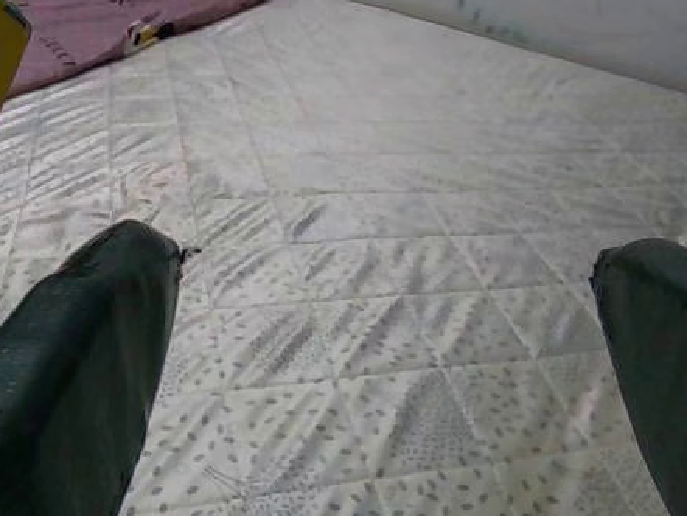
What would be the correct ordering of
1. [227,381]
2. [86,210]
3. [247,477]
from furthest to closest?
[86,210] → [227,381] → [247,477]

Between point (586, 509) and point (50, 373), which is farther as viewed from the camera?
point (586, 509)

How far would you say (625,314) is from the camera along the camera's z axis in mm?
94

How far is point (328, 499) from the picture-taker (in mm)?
472

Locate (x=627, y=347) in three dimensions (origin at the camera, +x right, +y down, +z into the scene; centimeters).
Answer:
(4.2, 1.3, 9.4)

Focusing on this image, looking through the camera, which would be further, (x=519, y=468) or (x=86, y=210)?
(x=86, y=210)

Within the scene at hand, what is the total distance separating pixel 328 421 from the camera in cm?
52.6

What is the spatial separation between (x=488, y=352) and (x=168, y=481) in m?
0.31

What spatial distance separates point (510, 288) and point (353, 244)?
17.8cm

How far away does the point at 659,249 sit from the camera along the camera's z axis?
92 millimetres

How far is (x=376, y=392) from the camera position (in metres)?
0.56

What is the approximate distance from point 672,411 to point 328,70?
109.2 centimetres

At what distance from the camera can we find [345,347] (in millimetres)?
593

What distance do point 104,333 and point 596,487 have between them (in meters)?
0.52

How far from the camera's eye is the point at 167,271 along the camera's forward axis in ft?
0.31

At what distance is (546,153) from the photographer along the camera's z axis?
947 millimetres

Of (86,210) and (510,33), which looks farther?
(510,33)

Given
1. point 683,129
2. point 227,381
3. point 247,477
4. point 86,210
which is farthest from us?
point 683,129

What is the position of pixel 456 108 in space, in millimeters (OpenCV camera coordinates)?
(187, -249, 1041)

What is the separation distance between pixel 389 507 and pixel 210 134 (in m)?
0.59

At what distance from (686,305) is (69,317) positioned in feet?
0.24

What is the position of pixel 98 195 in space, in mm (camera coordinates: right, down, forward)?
(-290, -74, 744)

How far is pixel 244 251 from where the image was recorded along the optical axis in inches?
27.11
